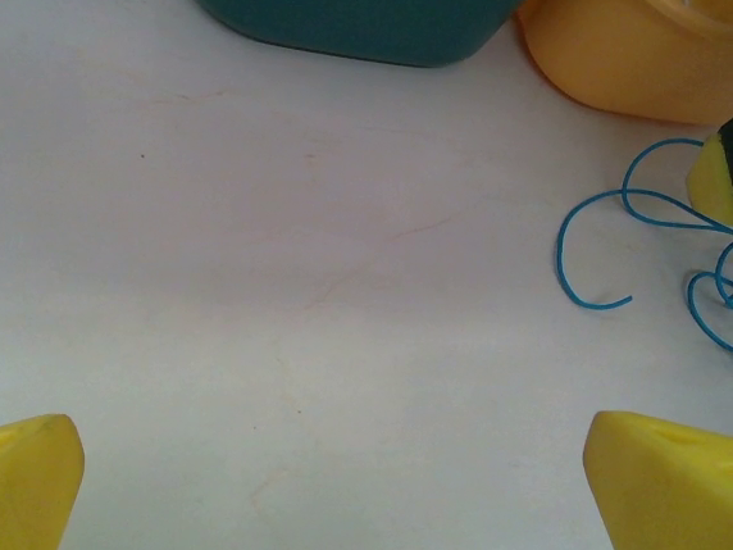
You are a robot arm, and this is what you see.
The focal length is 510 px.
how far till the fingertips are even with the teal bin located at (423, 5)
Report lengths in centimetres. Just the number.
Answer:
13.4
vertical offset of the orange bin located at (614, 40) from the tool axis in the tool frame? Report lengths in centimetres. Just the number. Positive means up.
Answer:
6.1
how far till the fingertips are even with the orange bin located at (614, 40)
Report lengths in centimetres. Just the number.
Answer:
16.0
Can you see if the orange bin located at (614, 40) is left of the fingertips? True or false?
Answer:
false
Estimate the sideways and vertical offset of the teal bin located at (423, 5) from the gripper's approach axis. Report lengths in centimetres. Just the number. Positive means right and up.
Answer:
(3.4, 7.4)
